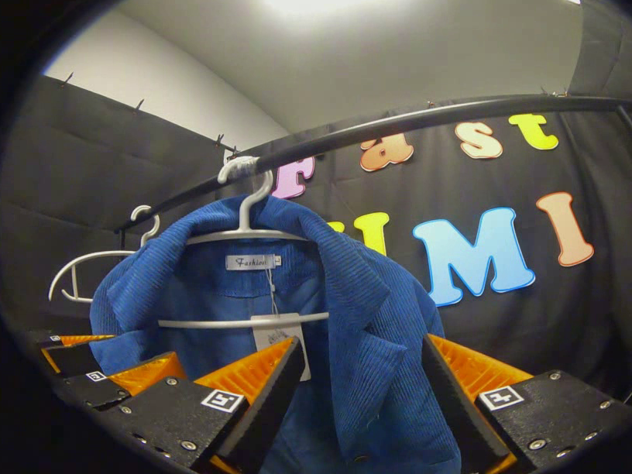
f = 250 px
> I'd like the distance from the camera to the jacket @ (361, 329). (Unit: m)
0.195
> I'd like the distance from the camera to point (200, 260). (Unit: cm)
23.5
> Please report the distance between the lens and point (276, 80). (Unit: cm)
184.7
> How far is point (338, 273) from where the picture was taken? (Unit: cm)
19.7
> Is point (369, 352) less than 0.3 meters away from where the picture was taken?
yes
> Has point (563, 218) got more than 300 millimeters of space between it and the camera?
yes
